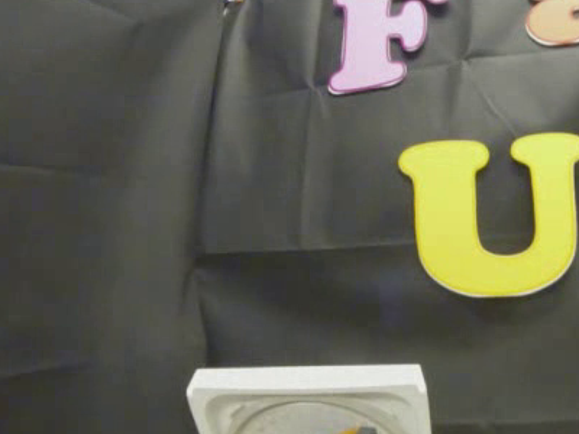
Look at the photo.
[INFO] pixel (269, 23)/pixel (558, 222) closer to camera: Pixel (558, 222)
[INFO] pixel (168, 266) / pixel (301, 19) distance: 765 millimetres
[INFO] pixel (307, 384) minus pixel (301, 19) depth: -696 millimetres
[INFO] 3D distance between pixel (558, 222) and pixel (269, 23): 951 millimetres
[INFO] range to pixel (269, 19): 1198 millimetres
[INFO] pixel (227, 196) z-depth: 1119 millimetres
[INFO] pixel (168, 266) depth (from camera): 1053 millimetres
